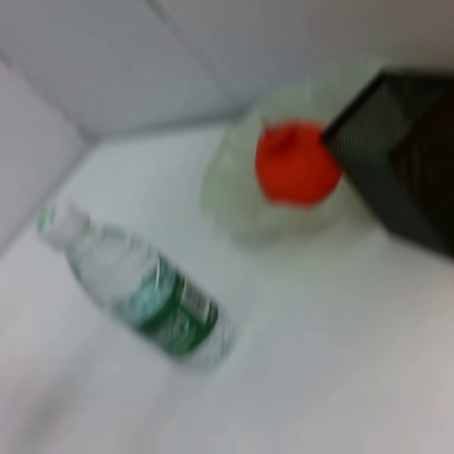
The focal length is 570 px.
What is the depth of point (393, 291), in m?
0.399
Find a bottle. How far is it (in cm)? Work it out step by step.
Location: (120, 270)
Edge pixels: (42, 211), (225, 355)
Size in pixels = sqrt((225 - 42)^2 + (355 - 211)^2) = 233 px
True size ≈ 17.7 cm
Depth = focal length * true size / size in pixels = 570 * 17.7 / 233 = 43.3 cm
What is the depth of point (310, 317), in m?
0.430
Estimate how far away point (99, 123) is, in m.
0.966
